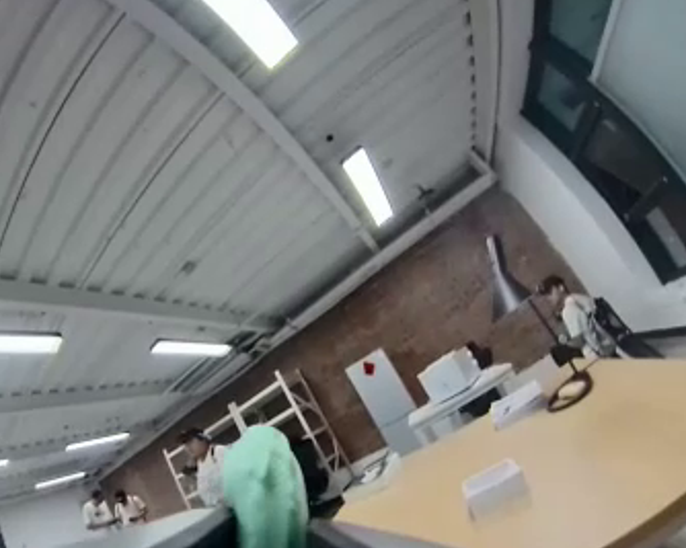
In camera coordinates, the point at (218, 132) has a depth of 195 cm.
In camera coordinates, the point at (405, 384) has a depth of 414 cm.
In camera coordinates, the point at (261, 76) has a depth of 184 cm.
